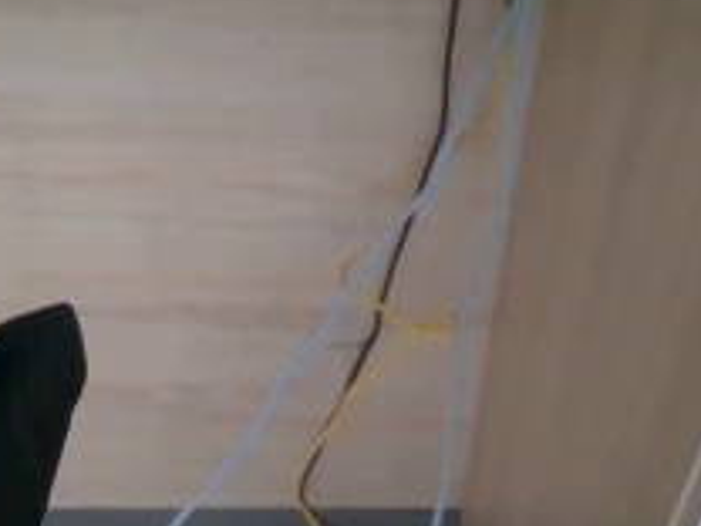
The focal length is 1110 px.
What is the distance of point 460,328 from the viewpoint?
1.069 meters

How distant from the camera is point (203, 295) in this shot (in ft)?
3.460

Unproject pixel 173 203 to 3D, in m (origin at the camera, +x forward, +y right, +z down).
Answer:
(0.989, -0.145, -0.046)

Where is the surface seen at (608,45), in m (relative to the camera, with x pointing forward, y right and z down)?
(0.646, 0.147, -0.120)

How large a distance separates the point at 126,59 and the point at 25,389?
2.654 feet

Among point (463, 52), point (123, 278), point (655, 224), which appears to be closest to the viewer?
point (655, 224)

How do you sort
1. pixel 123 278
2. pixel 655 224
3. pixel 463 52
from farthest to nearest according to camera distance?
1. pixel 123 278
2. pixel 463 52
3. pixel 655 224

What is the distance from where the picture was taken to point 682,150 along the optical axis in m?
0.509

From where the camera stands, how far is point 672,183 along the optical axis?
0.518m

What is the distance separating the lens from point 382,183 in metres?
0.965

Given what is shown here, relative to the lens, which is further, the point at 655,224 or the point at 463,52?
the point at 463,52

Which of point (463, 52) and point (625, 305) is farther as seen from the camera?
point (463, 52)

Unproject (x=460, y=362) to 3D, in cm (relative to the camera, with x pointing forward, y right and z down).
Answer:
(109.7, 11.0, 10.0)

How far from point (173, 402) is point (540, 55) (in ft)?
1.773

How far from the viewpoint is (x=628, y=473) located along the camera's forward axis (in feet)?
1.864

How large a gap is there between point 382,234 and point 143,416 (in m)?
0.347

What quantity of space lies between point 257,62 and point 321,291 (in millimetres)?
241

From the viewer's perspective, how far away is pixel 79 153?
3.141 ft

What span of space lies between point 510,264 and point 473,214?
0.190ft

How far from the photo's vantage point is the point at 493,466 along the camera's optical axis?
1009 millimetres

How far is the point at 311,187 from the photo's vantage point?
3.177 ft

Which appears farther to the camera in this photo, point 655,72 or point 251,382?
point 251,382

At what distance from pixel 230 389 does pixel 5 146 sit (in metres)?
0.328
